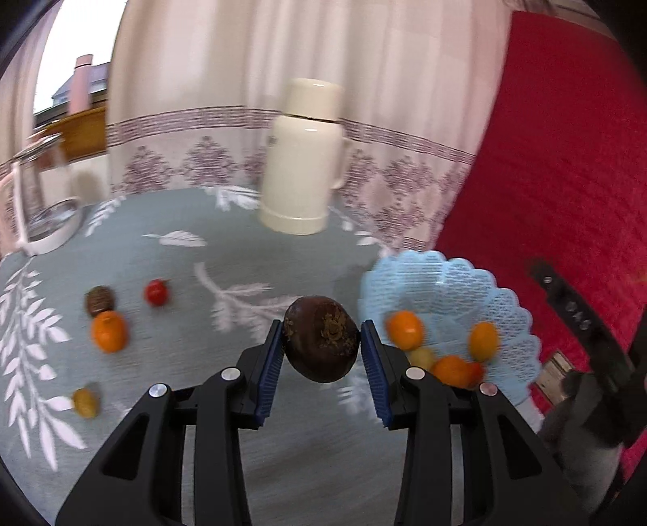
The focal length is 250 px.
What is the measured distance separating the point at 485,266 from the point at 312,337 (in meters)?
1.02

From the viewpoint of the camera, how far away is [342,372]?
0.11m

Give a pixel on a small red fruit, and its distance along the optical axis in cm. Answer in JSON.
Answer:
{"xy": [156, 291], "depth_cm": 21.6}

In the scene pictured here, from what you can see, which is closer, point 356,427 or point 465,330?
point 356,427

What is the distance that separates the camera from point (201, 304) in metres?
0.24

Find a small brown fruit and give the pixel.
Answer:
(100, 300)

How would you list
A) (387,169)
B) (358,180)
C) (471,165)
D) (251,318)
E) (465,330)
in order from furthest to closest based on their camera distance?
(471,165) → (387,169) → (358,180) → (465,330) → (251,318)

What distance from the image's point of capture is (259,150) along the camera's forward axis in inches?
21.93

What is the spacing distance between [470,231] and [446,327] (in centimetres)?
86.0

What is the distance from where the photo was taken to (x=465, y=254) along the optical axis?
954 millimetres

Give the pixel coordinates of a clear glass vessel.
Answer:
[45,190]

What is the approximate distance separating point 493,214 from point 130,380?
1155 mm

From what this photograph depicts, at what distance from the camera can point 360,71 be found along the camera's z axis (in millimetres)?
474

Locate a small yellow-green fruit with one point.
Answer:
(85, 401)

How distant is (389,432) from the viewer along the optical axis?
0.17 meters

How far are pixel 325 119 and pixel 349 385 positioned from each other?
1.117 feet

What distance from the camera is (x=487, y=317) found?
0.858ft

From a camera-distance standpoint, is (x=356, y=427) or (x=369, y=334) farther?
(x=356, y=427)

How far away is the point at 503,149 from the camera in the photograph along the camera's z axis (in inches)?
30.02

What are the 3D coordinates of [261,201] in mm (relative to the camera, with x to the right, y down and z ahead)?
(-99, -107, 401)

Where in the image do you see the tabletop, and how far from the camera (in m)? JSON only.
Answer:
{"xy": [250, 266], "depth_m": 0.305}

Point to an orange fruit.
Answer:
(108, 331)

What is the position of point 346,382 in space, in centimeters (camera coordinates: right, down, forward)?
(2.2, 10.2, 20.1)
